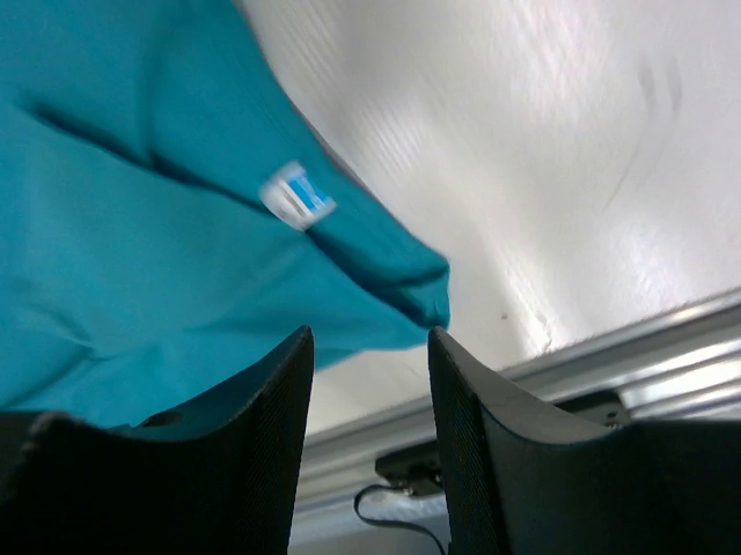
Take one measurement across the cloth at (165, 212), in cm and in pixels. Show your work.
Actual size ≈ 19.1 cm
Opposite edges: (7, 212), (387, 212)
Size in the image = 387 - 7 = 380 px
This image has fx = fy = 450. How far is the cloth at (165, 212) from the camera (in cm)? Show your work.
Distance = focal length * actual size / size in the image = 450 * 19.1 / 380 = 22.6 cm
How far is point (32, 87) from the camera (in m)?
0.180
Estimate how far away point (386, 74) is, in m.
0.177
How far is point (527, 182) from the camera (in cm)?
20.5
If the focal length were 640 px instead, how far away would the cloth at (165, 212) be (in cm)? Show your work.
Distance = focal length * actual size / size in the image = 640 * 19.1 / 380 = 32.2 cm
